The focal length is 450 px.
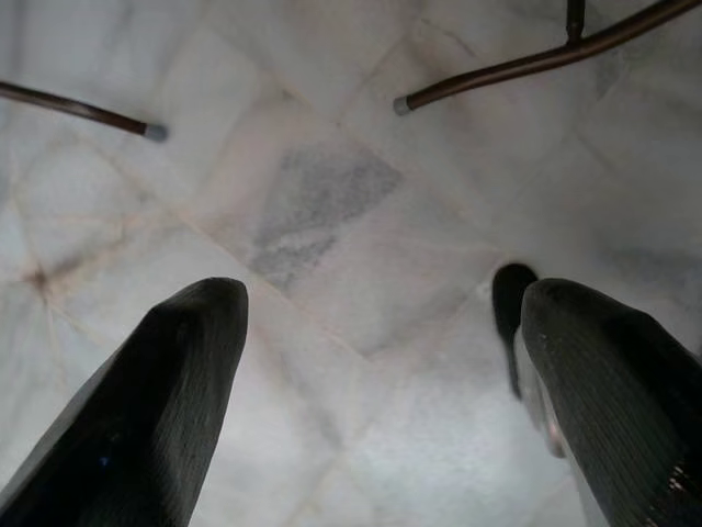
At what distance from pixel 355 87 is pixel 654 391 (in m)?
0.68

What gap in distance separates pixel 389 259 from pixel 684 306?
1.327 feet

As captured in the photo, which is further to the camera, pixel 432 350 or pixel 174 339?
pixel 432 350

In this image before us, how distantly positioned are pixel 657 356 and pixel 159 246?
0.74m

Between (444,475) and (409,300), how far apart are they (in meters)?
0.26

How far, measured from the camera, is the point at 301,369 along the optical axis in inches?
26.62

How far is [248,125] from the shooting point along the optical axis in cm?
69.5

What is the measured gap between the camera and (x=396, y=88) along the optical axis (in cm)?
66.2

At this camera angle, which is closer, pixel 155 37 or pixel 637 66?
pixel 637 66

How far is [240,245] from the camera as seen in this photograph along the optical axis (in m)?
0.69

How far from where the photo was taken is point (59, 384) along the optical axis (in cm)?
73.2

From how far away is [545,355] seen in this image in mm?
92

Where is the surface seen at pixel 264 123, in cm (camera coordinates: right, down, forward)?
(-13.8, -22.3, 69.0)

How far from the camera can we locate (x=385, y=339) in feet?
2.16

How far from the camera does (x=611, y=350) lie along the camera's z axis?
69mm

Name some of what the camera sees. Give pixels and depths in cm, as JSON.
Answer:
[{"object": "pale tiled floor", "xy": [330, 210], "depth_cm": 67.2}]

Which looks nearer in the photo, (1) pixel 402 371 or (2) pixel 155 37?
(1) pixel 402 371

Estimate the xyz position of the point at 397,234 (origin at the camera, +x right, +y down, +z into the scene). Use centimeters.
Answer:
(6.4, -4.8, 65.7)
